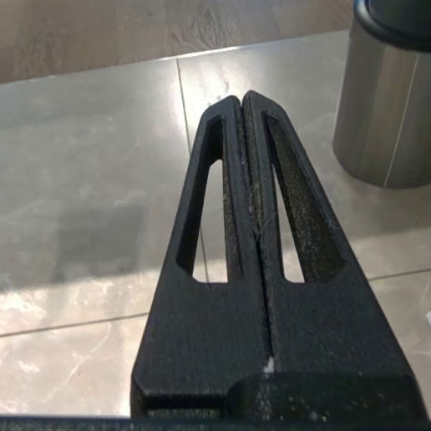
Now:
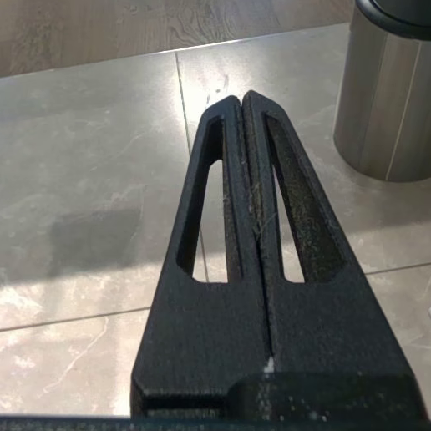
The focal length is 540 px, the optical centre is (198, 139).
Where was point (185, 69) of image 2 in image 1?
[186, 76]
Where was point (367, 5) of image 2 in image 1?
[366, 17]
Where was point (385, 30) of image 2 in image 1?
[383, 41]
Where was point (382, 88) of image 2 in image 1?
[381, 97]
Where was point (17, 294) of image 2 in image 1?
[22, 299]
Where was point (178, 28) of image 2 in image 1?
[179, 35]
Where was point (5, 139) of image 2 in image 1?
[8, 145]
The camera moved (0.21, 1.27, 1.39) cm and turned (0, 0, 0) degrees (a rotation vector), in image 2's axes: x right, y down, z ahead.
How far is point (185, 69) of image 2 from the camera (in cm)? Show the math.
Same point in image 1: (186, 76)
Lens distortion: small
Without the rotation = (186, 76) rotated by (0, 0, 0) degrees = (186, 76)
Disparity in y = 76 - 69 = 7 px, too small to triangulate
Estimated depth ≈ 109.9 cm
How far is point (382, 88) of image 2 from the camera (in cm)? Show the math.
Same point in image 1: (381, 97)
Lens distortion: small
Without the rotation = (381, 97) rotated by (0, 0, 0) degrees = (381, 97)
Disparity in y = 97 - 88 = 9 px, too small to triangulate
Estimated depth ≈ 78.4 cm
